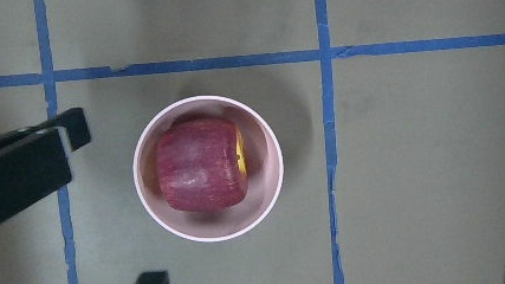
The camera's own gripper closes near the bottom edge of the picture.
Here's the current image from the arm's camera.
In the gripper's forward direction, the gap from the tips to the bowl at (269, 194) measures 29.7 cm.
The TCP must translate sideways to align with the apple at (198, 166), by 8.8 cm left.
The gripper's remaining advance to be level with the apple at (198, 166) is 25.9 cm.
